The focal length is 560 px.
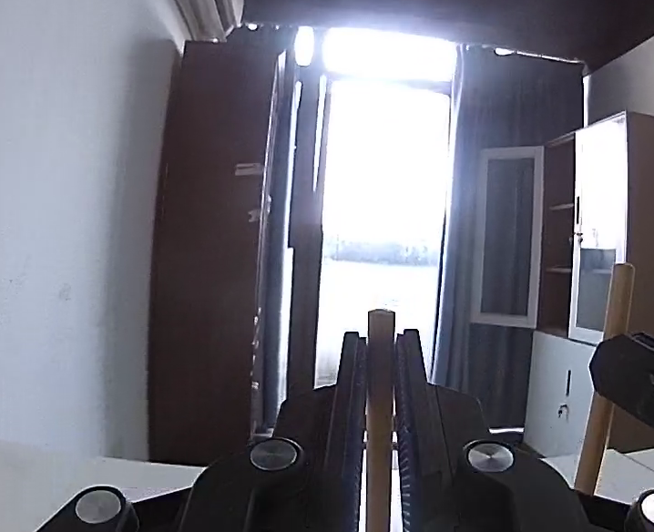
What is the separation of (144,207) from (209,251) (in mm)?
307

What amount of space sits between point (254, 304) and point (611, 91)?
7.105ft

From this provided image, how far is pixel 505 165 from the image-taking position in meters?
2.834

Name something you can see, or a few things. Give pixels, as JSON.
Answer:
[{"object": "wooden chopstick", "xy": [374, 524]}]

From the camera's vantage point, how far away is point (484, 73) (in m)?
2.910

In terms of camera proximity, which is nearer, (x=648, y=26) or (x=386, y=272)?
(x=648, y=26)

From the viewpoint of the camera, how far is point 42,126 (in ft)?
3.546

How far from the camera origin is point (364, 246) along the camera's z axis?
3120 millimetres

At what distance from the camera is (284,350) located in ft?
9.973

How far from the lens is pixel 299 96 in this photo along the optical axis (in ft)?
10.043

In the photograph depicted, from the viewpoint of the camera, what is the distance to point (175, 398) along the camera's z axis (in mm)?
2117

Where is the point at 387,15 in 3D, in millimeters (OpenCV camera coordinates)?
(311, -1344, 2782)

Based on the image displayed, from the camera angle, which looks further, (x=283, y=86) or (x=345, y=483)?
(x=283, y=86)

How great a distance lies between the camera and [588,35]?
2.721 meters

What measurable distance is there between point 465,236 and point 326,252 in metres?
0.773

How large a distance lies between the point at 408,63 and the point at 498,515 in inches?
128.54

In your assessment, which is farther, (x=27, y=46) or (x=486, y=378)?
(x=486, y=378)

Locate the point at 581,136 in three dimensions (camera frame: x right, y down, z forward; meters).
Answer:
(1.183, -0.593, 2.365)
